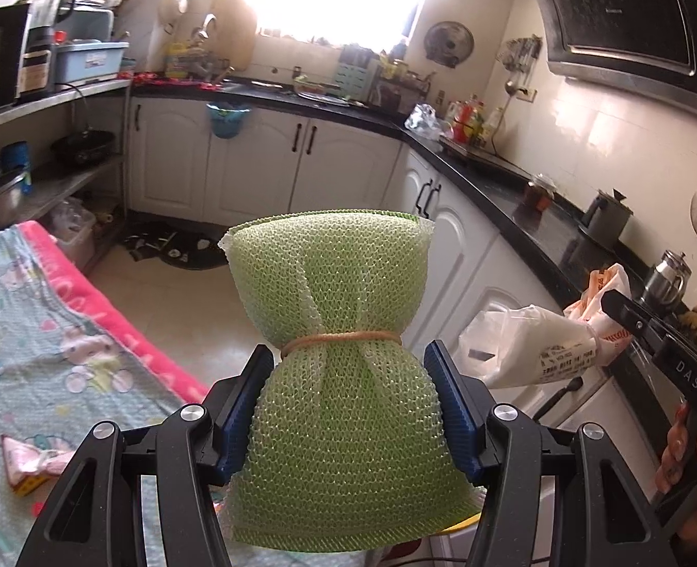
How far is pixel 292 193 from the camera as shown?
4.529 ft

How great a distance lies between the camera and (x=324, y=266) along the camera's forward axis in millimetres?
110

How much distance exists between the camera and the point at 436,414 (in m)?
0.09

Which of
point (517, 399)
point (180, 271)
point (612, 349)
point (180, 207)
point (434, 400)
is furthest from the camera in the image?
point (180, 207)

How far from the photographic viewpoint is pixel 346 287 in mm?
108

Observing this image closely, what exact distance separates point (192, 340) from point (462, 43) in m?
2.05

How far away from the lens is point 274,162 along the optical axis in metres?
1.28

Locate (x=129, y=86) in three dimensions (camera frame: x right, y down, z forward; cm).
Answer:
(-94.5, -84.3, 92.8)

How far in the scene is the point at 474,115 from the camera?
1.35m

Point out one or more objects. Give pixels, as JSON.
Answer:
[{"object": "cartoon-print cloth", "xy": [9, 340]}, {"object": "green mesh scrubber", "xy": [339, 283]}]

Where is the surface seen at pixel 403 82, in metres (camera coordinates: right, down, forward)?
(0.306, -1.107, 1.487)

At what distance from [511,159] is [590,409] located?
1.39 metres

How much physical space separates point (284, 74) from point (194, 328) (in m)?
1.42

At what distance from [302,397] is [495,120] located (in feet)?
5.50

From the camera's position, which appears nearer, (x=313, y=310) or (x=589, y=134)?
(x=313, y=310)

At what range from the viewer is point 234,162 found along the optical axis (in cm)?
125.4

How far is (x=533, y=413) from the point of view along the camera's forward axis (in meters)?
0.43

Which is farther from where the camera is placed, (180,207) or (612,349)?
(180,207)
